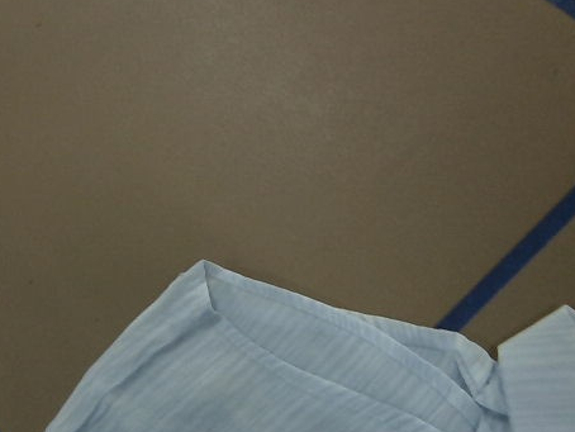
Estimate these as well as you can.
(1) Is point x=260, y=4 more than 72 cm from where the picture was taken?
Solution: no
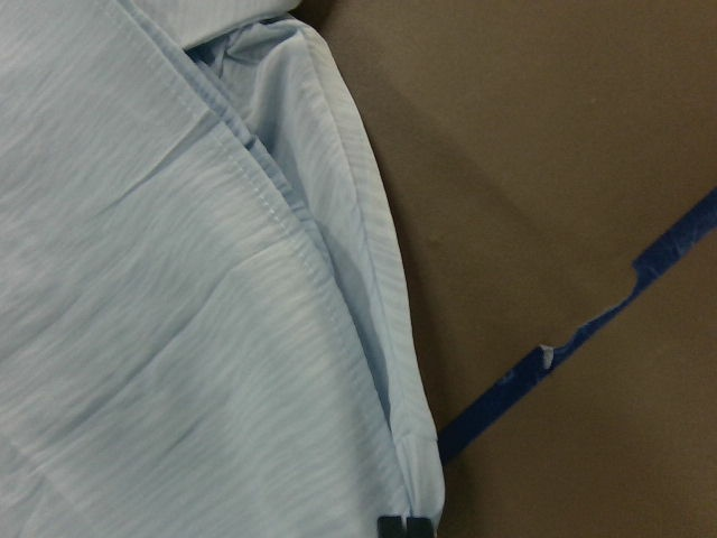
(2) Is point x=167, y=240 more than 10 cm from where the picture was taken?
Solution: yes
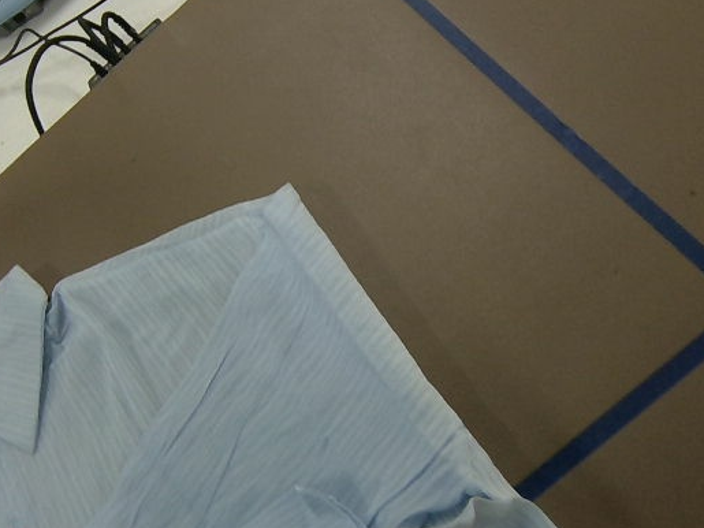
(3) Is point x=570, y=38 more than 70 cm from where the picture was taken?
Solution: no
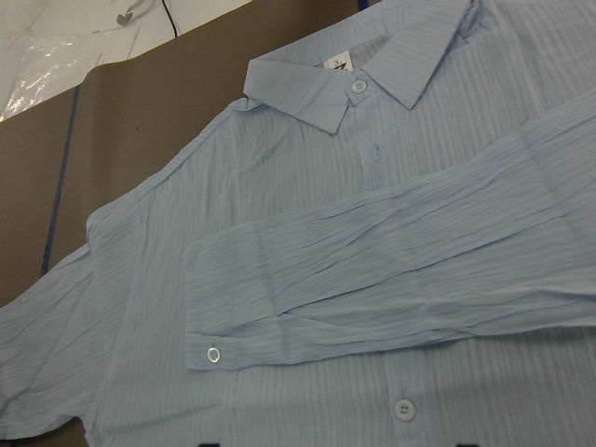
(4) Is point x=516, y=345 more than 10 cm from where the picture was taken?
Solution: yes
